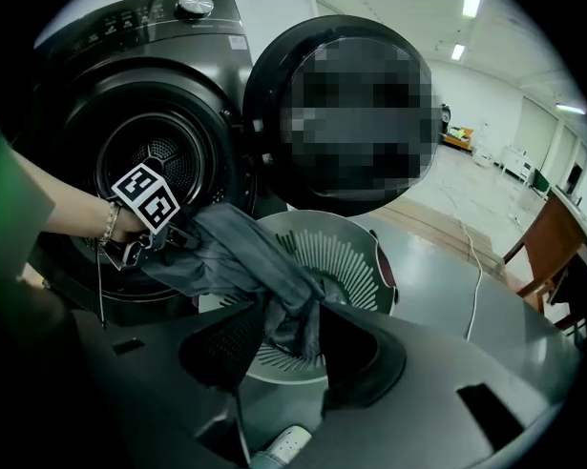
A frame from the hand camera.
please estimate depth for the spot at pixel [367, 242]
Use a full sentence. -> Seen from the camera, the spot at pixel [367, 242] lies at a depth of 0.269 meters.
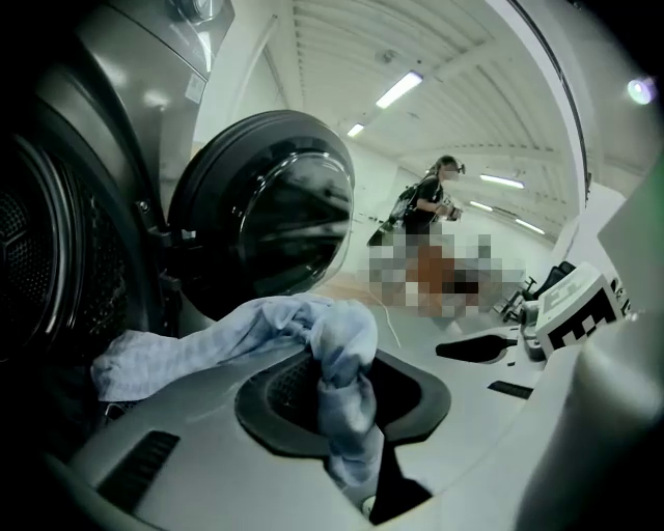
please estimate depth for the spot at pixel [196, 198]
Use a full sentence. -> Seen from the camera, the spot at pixel [196, 198] lies at a depth of 0.133 meters.
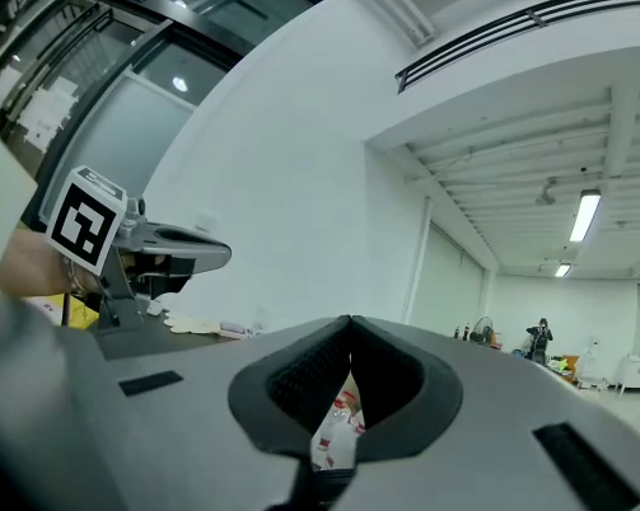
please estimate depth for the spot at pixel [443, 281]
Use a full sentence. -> Seen from the camera, the spot at pixel [443, 281] lies at a depth of 2.699 meters.
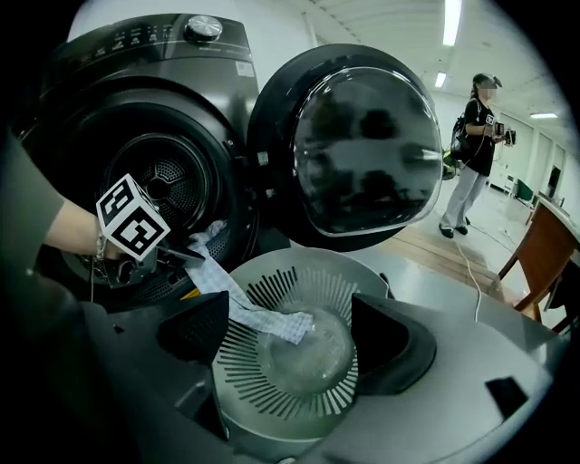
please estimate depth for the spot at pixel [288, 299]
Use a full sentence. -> Seen from the camera, the spot at pixel [288, 299] lies at a depth of 0.423 meters.
